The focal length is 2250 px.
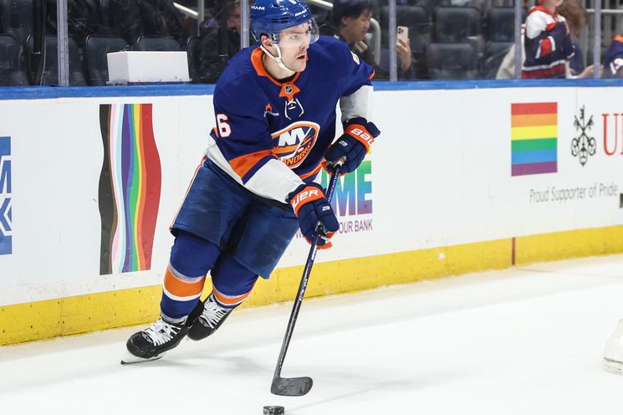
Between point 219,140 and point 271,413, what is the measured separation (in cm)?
117

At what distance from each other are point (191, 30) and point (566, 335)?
2.11 meters

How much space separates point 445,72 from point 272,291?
201 centimetres

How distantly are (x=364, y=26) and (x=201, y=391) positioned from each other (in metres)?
4.12

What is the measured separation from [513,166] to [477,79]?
528 millimetres

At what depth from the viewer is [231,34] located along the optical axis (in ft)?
31.0

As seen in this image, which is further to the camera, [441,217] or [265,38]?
[441,217]

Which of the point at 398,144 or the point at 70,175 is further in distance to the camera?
the point at 398,144

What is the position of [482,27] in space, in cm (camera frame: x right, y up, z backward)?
(87, 92, -1145)

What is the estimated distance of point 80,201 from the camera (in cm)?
822

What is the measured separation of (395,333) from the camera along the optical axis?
8423 mm

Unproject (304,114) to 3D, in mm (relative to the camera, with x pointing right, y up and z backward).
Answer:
(-20, 284, -6839)

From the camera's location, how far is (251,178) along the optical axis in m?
6.46

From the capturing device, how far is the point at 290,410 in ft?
20.2

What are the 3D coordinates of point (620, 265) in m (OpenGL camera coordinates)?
(1.61, -0.30, -11.74)

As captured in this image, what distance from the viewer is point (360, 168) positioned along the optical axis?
33.2ft

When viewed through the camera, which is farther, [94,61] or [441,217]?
[441,217]

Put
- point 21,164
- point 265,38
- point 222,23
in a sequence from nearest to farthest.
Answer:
point 265,38 → point 21,164 → point 222,23

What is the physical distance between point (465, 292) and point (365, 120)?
3.06 m

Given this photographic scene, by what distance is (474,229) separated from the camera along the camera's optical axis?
11.3 m

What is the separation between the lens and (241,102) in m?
6.46

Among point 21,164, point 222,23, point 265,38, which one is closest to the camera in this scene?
point 265,38

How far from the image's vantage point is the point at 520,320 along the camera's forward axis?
884 centimetres
